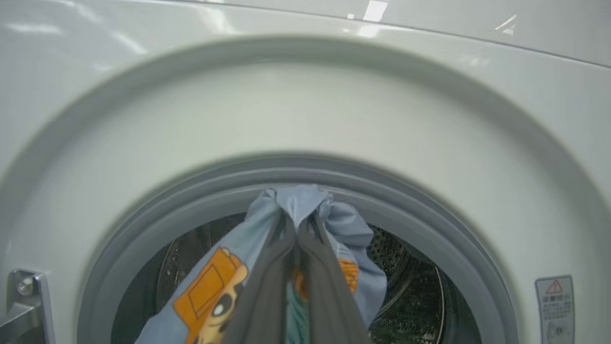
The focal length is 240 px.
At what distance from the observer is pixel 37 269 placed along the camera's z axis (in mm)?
153

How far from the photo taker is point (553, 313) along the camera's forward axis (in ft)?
0.483

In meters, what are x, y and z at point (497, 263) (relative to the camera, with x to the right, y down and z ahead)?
(0.111, 0.053, 0.138)

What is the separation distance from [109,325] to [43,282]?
5.5cm

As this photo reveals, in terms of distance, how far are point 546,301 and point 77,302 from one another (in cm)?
30.0

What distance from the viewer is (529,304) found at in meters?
0.139

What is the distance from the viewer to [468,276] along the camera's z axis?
14.2cm

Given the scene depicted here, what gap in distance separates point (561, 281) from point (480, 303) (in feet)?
0.170

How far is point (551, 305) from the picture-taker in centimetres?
14.6

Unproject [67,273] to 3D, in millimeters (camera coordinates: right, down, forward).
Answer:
(-157, 67, 150)

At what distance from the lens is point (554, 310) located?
0.147 meters

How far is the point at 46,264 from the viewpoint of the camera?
15.2cm

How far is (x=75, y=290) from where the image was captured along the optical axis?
150 millimetres

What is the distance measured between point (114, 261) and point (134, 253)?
0.013 m

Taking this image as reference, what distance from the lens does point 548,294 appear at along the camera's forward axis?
0.465 feet

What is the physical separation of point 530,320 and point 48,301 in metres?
0.316

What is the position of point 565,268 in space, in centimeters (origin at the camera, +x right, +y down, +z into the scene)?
(15.6, 5.8, 13.9)

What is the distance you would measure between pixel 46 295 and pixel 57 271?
24 mm
